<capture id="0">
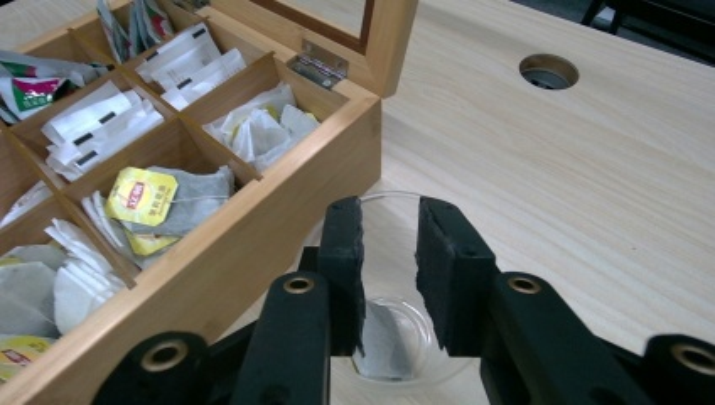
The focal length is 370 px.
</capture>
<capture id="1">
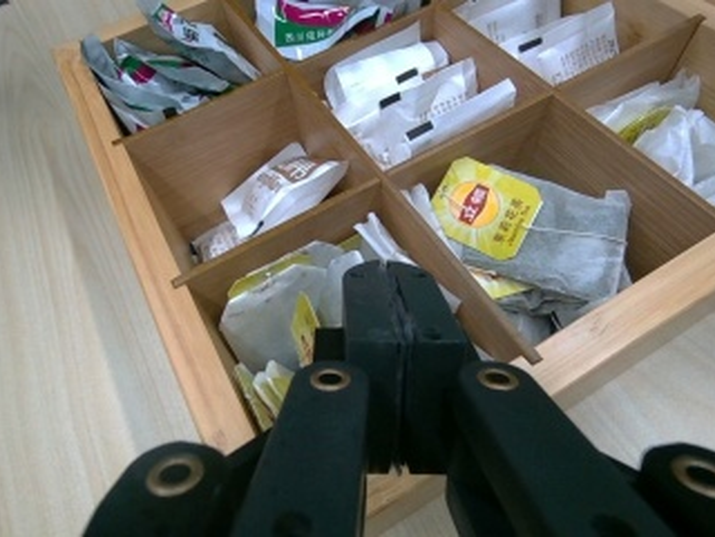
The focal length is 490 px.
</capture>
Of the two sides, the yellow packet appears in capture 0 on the left.
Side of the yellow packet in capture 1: right.
